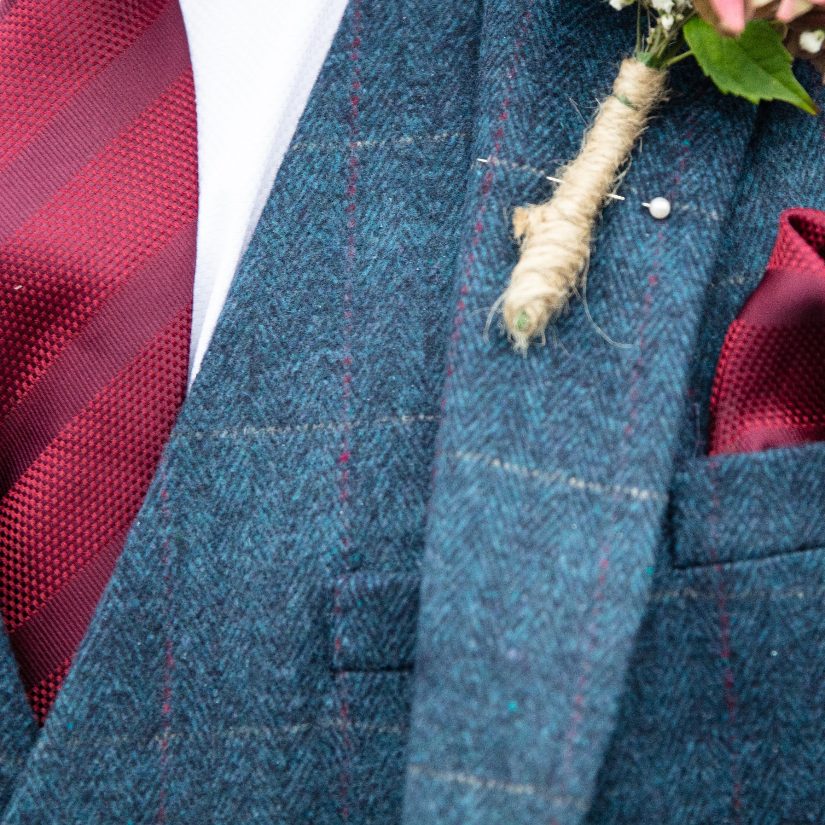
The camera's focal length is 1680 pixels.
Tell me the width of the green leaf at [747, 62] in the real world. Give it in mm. 16 millimetres.
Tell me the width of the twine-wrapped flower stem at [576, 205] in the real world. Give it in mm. 10 millimetres.
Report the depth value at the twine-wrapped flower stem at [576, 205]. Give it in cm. 34.1 centimetres.
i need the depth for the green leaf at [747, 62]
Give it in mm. 338 millimetres.
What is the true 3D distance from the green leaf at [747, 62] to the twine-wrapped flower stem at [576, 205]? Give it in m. 0.045 metres.
